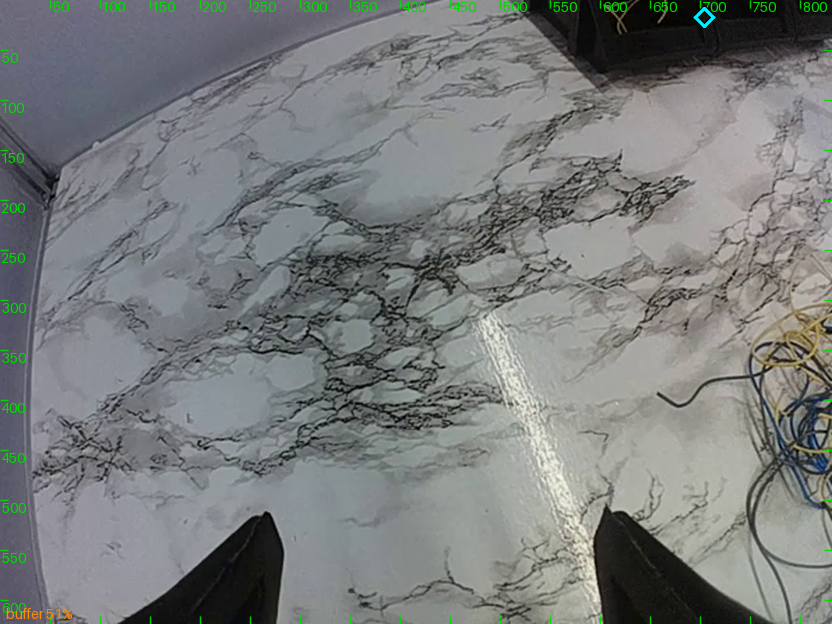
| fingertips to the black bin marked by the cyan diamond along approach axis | 320 mm |
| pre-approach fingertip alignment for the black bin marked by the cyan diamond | 231 mm to the right / 178 mm up |
